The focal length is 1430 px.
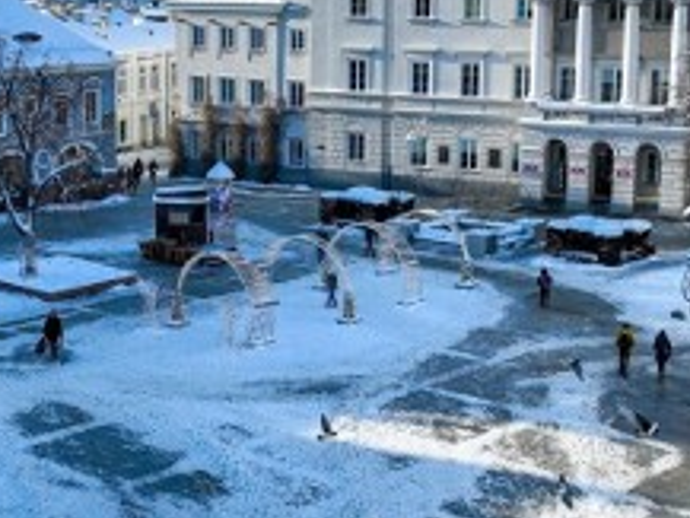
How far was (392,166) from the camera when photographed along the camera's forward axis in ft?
215

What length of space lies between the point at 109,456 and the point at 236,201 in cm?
3452

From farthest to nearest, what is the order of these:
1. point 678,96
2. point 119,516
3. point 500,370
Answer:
point 678,96, point 500,370, point 119,516

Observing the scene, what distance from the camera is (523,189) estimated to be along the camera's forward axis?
61.9 meters

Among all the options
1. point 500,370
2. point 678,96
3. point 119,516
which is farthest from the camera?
point 678,96

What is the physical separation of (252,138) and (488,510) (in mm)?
44697

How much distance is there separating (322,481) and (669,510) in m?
6.07

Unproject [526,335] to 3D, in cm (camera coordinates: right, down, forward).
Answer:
(473, 198, 3925)

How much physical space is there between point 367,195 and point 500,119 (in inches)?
400

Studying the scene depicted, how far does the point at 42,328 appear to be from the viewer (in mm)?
37180

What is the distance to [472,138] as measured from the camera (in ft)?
209

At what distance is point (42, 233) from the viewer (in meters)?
52.5

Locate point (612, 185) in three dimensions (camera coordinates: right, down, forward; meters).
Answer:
(10.82, -3.07, 60.59)

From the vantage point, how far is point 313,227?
5527cm

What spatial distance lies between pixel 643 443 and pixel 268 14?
4211cm

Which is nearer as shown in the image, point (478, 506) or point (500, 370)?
point (478, 506)

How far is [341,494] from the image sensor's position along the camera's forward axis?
2639cm

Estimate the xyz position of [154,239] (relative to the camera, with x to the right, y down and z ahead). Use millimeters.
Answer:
(-6461, -633, 48193)

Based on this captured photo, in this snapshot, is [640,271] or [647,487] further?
[640,271]

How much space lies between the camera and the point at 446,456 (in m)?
28.8

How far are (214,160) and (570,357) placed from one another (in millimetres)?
36133

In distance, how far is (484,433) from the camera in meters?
30.3

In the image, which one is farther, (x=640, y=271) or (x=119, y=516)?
(x=640, y=271)
